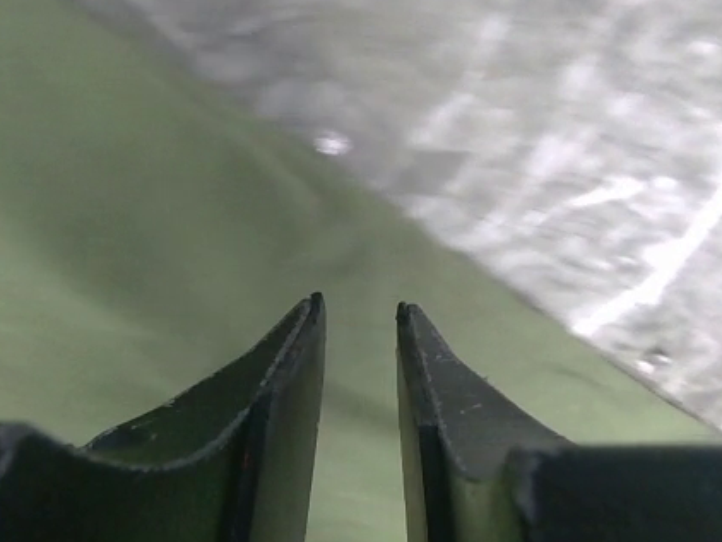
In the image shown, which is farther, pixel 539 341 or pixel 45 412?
pixel 539 341

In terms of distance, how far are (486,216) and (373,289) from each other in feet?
0.130

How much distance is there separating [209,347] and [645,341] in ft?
0.564

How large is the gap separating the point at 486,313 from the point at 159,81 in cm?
12.5

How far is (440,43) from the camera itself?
0.160 meters

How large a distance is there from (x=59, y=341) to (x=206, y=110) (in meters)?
0.067

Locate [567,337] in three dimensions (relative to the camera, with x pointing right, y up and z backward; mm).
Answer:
(75, -24, -240)

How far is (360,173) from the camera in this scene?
0.563 feet

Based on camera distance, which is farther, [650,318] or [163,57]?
[650,318]

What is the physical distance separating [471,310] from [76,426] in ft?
0.388

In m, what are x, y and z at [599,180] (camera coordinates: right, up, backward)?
(0.075, 0.028, -0.205)

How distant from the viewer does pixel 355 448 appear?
228 mm

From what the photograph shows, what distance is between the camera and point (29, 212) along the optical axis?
0.146 metres

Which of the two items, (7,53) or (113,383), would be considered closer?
(7,53)

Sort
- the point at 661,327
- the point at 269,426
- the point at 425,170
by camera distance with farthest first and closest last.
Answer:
the point at 661,327 → the point at 425,170 → the point at 269,426

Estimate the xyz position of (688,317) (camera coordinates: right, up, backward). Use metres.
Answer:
(0.132, -0.019, -0.264)

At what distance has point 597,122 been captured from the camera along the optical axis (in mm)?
192

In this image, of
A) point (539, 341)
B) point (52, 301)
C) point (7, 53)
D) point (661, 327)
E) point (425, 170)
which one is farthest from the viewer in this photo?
point (661, 327)

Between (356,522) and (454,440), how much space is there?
0.624ft

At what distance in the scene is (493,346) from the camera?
0.745 ft

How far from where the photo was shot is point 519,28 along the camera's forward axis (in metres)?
0.166

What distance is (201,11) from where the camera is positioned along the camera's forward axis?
13.6 cm

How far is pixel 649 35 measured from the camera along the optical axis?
182 mm
